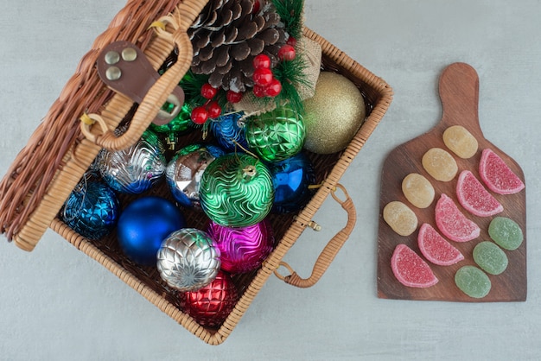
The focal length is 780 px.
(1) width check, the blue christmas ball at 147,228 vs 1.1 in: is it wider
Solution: Yes
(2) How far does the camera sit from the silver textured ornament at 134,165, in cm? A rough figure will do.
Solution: About 67 cm
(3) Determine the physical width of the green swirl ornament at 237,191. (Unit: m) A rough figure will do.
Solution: About 0.06 m
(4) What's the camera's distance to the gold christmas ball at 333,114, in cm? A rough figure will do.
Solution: About 68 cm
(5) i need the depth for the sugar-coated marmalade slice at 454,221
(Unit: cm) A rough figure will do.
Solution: About 79 cm
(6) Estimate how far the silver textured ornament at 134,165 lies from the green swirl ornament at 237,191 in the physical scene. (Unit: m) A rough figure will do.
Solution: About 0.11 m
